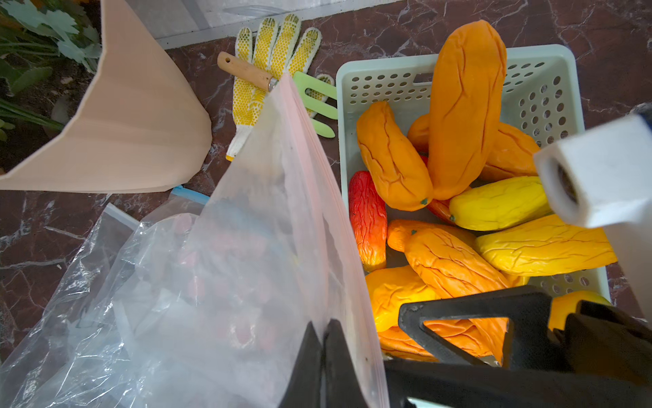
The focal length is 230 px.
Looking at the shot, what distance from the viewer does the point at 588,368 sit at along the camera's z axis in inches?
3.51

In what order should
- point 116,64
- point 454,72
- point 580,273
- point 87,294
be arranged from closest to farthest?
1. point 116,64
2. point 454,72
3. point 580,273
4. point 87,294

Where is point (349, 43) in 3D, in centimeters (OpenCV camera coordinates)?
(3.7, -22.8, 34.7)

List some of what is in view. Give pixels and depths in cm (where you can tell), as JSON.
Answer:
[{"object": "pale green basket", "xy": [388, 63], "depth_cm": 25.6}, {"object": "mangoes", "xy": [465, 105], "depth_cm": 21.3}, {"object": "yellow-dotted glove", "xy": [278, 45], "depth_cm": 34.1}, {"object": "clear bag", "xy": [265, 212]}, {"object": "marble table", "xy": [35, 219]}]

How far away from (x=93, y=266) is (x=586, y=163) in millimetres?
516

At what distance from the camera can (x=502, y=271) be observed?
243mm

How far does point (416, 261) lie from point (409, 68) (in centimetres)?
19.8

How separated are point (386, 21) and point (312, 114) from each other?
17.7 centimetres

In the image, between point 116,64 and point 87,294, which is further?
point 87,294

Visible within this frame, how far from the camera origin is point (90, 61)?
0.685ft

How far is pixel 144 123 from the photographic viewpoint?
209 mm

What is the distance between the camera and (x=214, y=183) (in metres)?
0.34

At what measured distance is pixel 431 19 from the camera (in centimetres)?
34.3

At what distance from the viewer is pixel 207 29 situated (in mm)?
376

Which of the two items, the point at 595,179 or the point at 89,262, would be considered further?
the point at 89,262

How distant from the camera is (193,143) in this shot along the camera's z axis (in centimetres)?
29.4

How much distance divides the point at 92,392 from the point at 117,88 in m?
0.36

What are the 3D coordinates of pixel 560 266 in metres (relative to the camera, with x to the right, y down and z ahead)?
(0.218, 0.054, 0.210)
